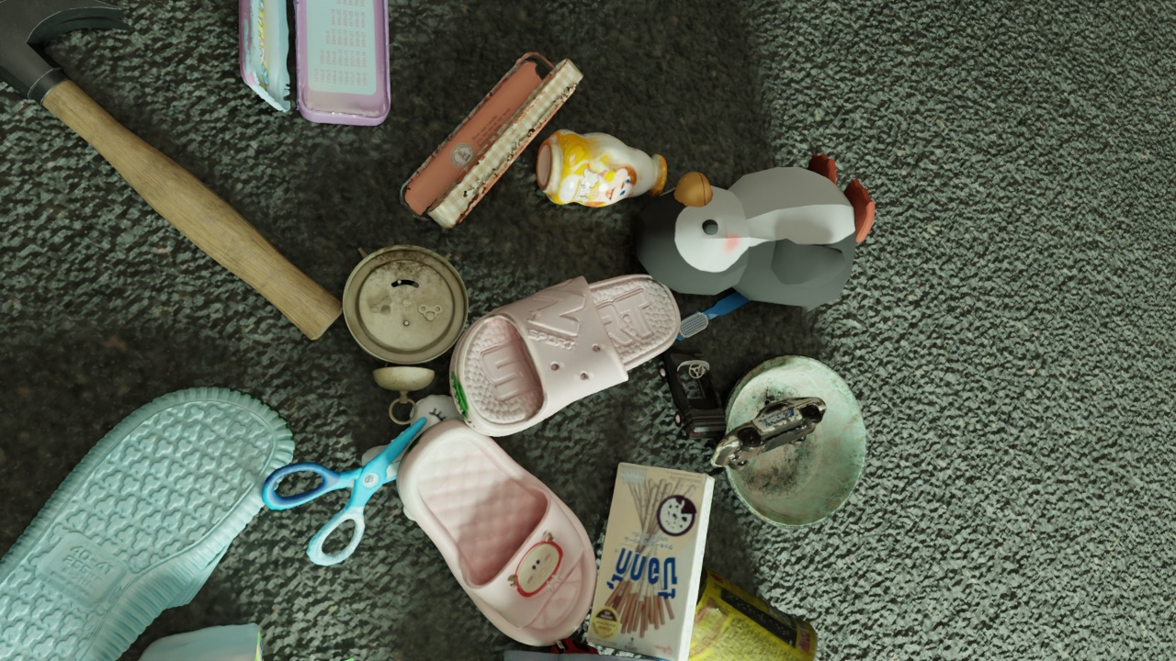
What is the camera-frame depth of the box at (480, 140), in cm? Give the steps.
Opposite edges: (567, 59), (420, 217)
Physical span parallel to the image plane ≈ 17.8 cm
Span in the image = √((567 - 420)² + (217 - 59)²) = 216 px
Focal length ≈ 840 px
Depth = focal length · physical span / span in the image = 840 · 17.8 / 216 = 69.2 cm
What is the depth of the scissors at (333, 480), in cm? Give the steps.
Opposite edges: (263, 484), (423, 428)
Physical span parallel to the image plane ≈ 12.3 cm
Span in the image = √((423 - 263)² + (484 - 428)²) = 170 px
Depth = focal length · physical span / span in the image = 840 · 12.3 / 170 = 60.8 cm
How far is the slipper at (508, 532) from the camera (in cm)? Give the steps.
Opposite edges: (411, 449), (583, 621)
Physical span parallel to the image plane ≈ 18.9 cm
Span in the image = √((583 - 411)² + (621 - 449)²) = 243 px
Depth = focal length · physical span / span in the image = 840 · 18.9 / 243 = 65.3 cm
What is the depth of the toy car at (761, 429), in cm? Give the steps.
Opposite edges: (711, 457), (826, 406)
Physical span parallel to the image plane ≈ 10.8 cm
Span in the image = √((826 - 711)² + (457 - 406)²) = 126 px
Depth = focal length · physical span / span in the image = 840 · 10.8 / 126 = 72.0 cm
